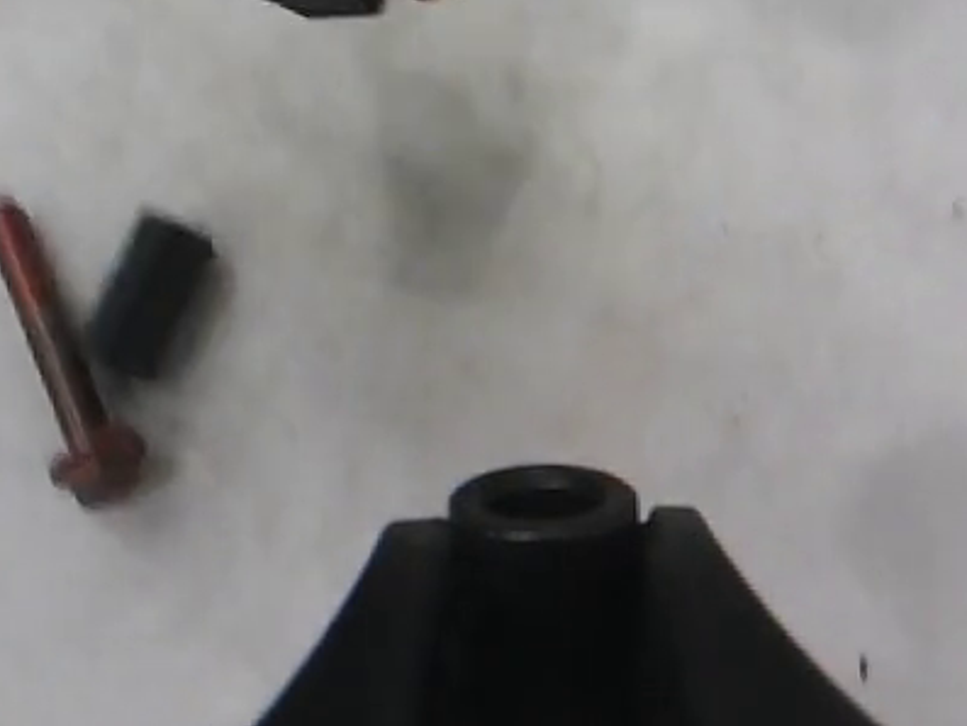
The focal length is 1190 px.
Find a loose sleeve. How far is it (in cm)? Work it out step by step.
Position in the image: (154, 293)
Edges: (118, 383), (186, 224)
Apparent size = √((186 - 118)² + (383 - 224)²) = 173 px
Actual size ≈ 3.4 cm
Distance = focal length · actual size / apparent size = 1190 · 3.4 / 173 = 23.4 cm
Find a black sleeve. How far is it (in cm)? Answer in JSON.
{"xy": [544, 649], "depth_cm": 10.4}
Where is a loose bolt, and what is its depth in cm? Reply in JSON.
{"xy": [49, 352], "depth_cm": 23.1}
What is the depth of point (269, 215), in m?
0.238
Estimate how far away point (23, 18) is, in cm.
24.8
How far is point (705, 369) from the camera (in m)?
0.229
